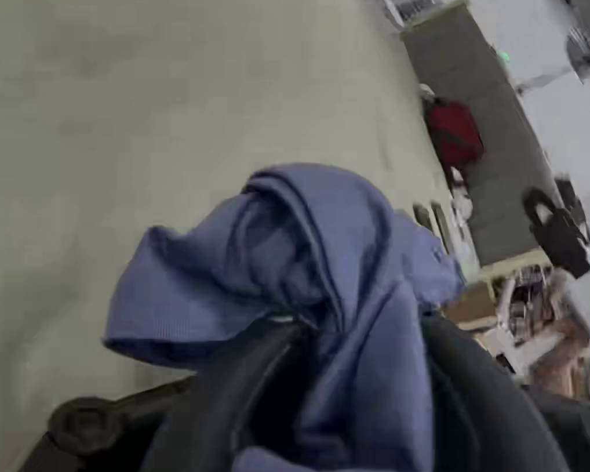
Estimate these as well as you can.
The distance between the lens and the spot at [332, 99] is 484 millimetres.
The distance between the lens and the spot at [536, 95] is 5183 millimetres.
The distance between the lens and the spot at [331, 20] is 586 millimetres.
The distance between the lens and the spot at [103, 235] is 183 millimetres.
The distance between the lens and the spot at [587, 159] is 4736 millimetres.
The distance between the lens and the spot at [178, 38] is 250 millimetres.
